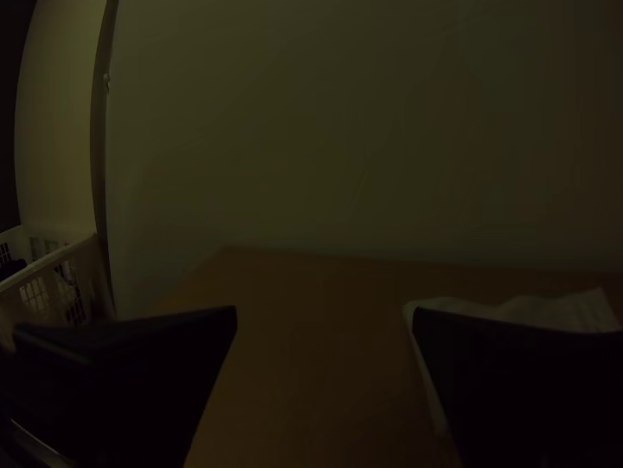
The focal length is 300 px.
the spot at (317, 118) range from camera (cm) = 51.6
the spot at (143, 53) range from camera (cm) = 49.5
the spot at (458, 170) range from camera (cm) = 51.5
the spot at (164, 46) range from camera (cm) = 48.8
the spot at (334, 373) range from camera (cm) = 25.0
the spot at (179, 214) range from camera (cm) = 61.0
